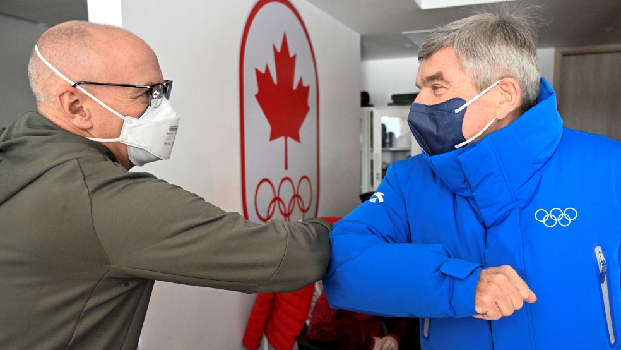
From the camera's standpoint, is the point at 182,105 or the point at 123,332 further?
the point at 182,105

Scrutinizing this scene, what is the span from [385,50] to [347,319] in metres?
3.93

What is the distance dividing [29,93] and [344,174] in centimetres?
262

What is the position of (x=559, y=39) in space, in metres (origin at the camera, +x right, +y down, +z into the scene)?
(2.70, -1.47, 5.34)

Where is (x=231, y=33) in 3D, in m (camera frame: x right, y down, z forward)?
(-0.41, -0.73, 2.52)

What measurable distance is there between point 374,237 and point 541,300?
0.38 meters

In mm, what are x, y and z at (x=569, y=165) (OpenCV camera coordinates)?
(587, -21, 1112)

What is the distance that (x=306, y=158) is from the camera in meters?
3.50

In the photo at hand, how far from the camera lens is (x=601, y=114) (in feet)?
19.2

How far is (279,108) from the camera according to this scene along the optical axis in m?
3.06

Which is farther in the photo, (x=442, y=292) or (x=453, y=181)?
(x=453, y=181)

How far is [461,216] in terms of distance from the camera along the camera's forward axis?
1.17 meters

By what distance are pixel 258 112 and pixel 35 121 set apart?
183 cm

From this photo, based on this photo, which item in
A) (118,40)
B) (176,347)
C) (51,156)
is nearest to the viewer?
(51,156)

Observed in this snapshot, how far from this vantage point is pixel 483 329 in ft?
3.65

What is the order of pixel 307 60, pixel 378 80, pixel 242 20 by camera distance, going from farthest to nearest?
pixel 378 80
pixel 307 60
pixel 242 20

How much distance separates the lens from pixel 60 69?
108cm

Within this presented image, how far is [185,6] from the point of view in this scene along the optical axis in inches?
84.8

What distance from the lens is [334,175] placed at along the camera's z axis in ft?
13.5

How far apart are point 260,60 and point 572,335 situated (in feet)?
7.24

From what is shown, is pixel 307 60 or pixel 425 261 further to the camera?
pixel 307 60

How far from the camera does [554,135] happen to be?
1123mm

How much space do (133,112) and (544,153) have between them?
96 cm
